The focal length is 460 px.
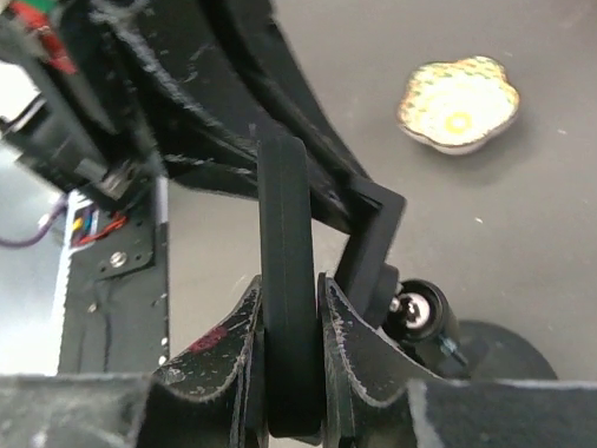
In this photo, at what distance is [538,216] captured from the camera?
35.3 cm

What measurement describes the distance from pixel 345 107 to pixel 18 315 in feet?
1.32

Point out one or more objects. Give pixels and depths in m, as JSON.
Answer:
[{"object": "small flower-shaped dish", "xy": [459, 104], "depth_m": 0.413}, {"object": "phone", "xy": [286, 209], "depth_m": 0.108}]

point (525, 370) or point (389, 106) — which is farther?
point (389, 106)

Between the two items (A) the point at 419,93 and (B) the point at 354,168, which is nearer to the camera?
(B) the point at 354,168

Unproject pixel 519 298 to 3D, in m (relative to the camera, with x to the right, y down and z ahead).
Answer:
(0.161, 0.054, 0.330)

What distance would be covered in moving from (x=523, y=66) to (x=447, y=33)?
3.54 inches

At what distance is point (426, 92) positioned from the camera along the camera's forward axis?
0.42m

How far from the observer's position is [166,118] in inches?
5.94

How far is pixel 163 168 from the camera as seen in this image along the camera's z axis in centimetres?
17.5

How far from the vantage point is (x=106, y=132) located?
6.13 inches

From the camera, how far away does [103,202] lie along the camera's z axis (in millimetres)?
478

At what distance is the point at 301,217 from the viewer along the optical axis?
107 mm

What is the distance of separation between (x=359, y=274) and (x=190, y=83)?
3.24 inches

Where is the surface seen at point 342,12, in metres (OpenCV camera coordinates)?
(0.053, -0.251, 0.544)

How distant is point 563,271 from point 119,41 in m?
0.33

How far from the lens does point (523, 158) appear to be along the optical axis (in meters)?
0.38

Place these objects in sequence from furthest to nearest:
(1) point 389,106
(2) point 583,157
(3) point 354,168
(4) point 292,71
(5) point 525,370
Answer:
(1) point 389,106
(2) point 583,157
(5) point 525,370
(3) point 354,168
(4) point 292,71
